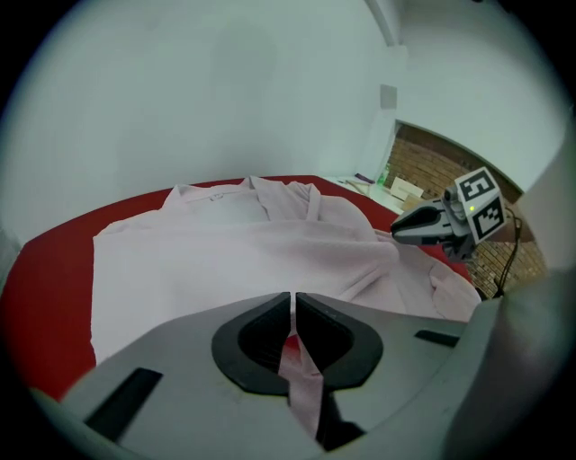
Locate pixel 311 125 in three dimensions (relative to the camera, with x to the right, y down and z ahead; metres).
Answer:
(0.094, -0.461, 0.516)

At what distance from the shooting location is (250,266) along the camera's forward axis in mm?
149

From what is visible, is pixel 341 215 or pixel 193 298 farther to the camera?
pixel 341 215

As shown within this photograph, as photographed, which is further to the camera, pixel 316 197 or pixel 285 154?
pixel 285 154

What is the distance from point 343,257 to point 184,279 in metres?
0.18

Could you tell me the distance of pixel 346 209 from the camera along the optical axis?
293 mm

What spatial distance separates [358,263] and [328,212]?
0.16 meters

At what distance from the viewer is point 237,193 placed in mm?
308

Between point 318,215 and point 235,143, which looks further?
point 235,143

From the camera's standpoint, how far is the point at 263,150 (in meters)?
0.44

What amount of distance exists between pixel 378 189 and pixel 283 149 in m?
0.75

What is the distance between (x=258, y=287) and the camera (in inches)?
5.23

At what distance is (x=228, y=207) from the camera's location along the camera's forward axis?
0.25 meters

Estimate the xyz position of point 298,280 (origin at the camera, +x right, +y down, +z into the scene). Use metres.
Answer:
(0.008, 0.056, 0.140)

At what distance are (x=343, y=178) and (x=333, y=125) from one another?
1.093 ft

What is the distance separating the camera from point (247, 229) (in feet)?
0.65

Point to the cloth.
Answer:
(301,378)

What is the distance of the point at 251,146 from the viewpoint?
403mm
